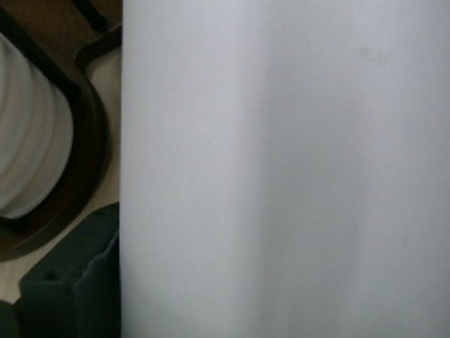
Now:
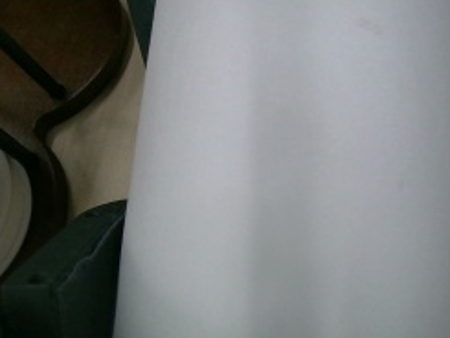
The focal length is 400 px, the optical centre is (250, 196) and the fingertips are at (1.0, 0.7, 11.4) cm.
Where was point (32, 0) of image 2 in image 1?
out of view
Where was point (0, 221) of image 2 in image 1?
[44, 146]
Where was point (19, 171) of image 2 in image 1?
[61, 99]
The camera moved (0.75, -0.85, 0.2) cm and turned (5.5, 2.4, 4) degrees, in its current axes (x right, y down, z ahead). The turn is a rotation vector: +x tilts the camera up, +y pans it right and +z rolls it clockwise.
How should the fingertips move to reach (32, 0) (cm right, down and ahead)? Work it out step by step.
Match in image 1: out of view, so can't triangulate
Depth by eye ≈ 22.0 cm
Right of the camera ≈ -12.1 cm
Down from the camera ≈ -10.9 cm
From the fingertips = (right, down, depth) - fingertips = (-12.1, -10.9, 22.0) - (1.0, 0.7, 11.4) = (-13.1, -11.6, 10.6) cm
Would closing now pinch that exact spot? no
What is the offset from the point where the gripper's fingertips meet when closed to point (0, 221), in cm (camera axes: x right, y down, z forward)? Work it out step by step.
Match in image 1: (44, 146)
Lens distortion: small
With the camera's turn undone = (44, 146) rotated by (-5.5, -2.4, -4) degrees = (22, 199)
Shift in x = 22 - 0 = 22 px
Pixels from centre = 22 - 250 = -228 px
Depth = (focal length · move right - pixels from centre · move ahead) / shift = (400 · 0.75 - (-228) · 0.2) / 22 = (300 - (-45.6)) / 22 = 345.6 / 22 = 15.7 cm
Right of the camera = (x - centre x) · depth / focal length = (0 - 250) · 15.7 / 400 = -9.8 cm
Down from the camera = (y - centre y) · depth / focal length = (221 - 196) · 15.7 / 400 = 1.0 cm
From the fingertips = (right, down, depth) - fingertips = (-9.8, 1.0, 15.7) - (1.0, 0.7, 11.4) = (-10.8, 0.3, 4.3) cm
Would closing now pinch that exact spot? no
